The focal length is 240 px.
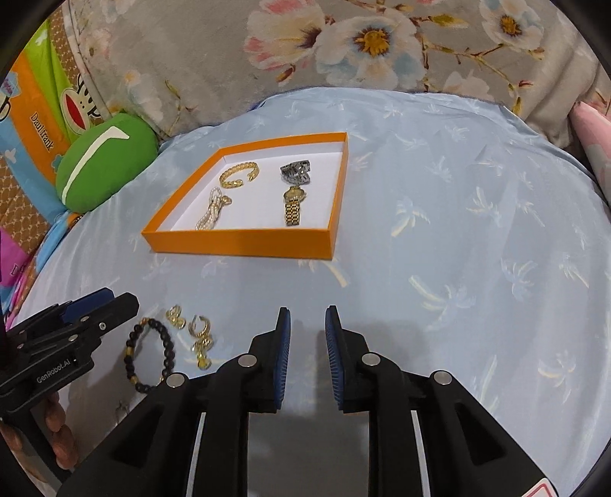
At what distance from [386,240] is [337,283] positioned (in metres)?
0.058

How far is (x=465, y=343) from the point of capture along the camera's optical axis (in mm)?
117

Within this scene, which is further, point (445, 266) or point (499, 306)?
point (445, 266)

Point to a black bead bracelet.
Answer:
[151,354]

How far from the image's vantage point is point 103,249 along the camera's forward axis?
27.3 centimetres

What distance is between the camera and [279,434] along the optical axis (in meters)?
0.103

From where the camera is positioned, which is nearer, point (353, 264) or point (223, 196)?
point (353, 264)

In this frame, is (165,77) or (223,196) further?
(165,77)

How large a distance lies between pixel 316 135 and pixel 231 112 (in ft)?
1.070

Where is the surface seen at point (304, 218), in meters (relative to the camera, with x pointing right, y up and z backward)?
(-0.002, 0.037, -0.224)

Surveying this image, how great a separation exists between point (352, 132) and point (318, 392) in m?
0.357

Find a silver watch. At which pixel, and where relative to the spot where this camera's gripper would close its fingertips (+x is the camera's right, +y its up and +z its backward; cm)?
[297, 172], offset (-1.3, 13.7, -14.3)

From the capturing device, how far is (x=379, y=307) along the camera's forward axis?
0.149 meters

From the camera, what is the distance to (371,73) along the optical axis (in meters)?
0.360

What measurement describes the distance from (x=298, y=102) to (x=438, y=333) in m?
0.447

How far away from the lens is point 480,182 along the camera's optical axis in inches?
8.15

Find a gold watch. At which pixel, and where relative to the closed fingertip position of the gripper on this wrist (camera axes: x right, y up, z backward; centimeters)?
(293,207), offset (-1.5, 8.5, -9.8)

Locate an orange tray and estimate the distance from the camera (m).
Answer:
[237, 242], 0.190 m

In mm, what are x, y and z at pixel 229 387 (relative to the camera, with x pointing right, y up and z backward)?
(-24, -41, -63)

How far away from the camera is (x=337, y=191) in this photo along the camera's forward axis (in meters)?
0.200

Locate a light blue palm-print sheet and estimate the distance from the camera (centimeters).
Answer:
[458, 229], 17.9 centimeters

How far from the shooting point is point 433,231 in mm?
185

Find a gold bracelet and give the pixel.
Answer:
(239, 174)
